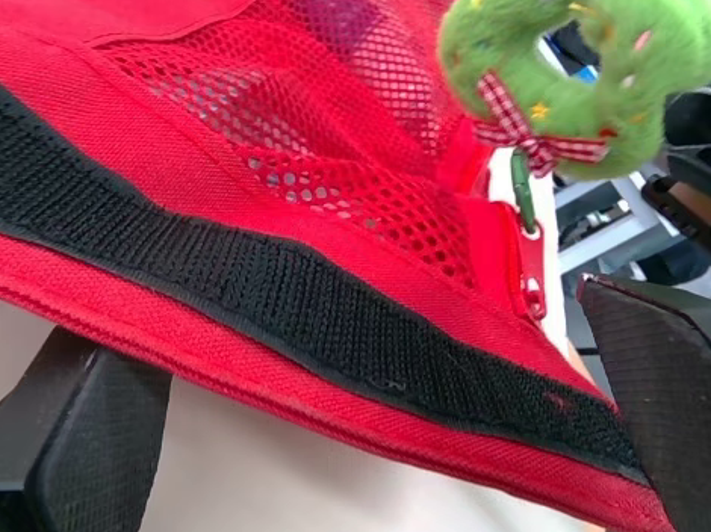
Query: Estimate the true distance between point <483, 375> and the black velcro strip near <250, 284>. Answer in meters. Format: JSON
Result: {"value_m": 0.047}
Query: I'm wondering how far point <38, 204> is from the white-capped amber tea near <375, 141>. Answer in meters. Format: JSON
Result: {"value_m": null}
